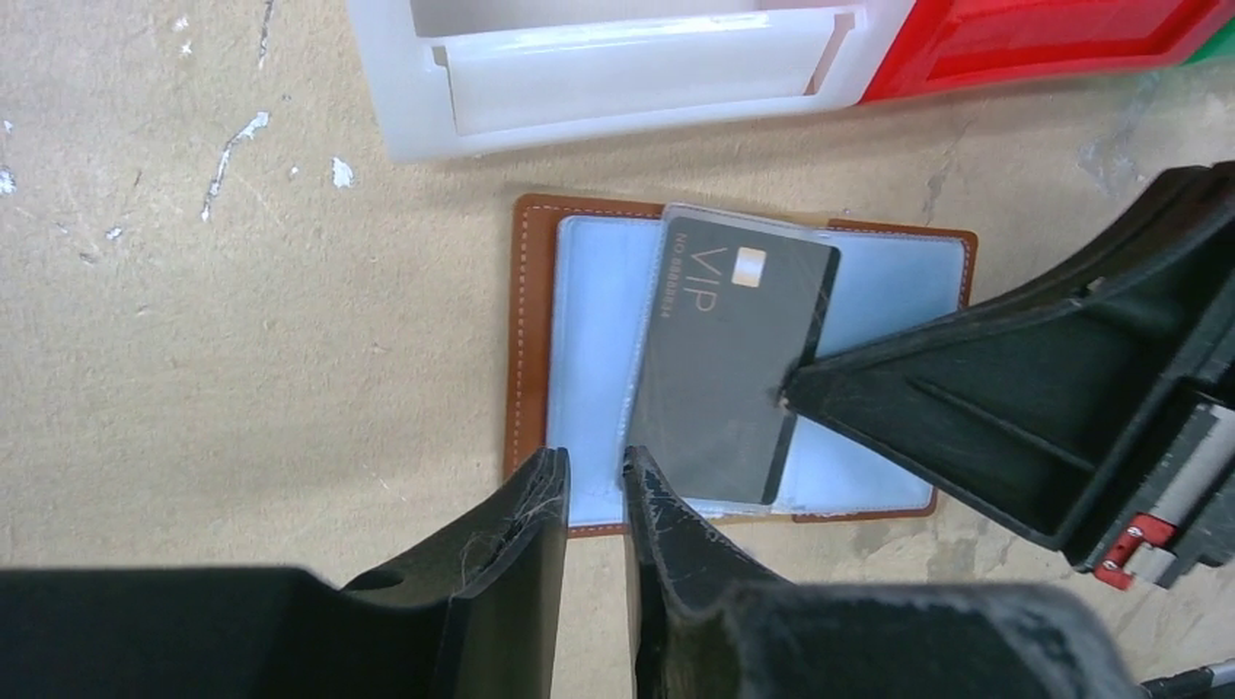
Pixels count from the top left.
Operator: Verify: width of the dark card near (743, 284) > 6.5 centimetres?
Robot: No.
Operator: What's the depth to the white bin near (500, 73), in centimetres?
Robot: Approximately 12.7 centimetres.
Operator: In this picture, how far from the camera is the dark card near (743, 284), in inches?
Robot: Approximately 7.5 inches.
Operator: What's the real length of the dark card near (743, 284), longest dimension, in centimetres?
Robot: Approximately 9.0 centimetres.
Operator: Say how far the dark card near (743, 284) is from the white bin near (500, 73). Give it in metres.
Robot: Approximately 0.095 metres.
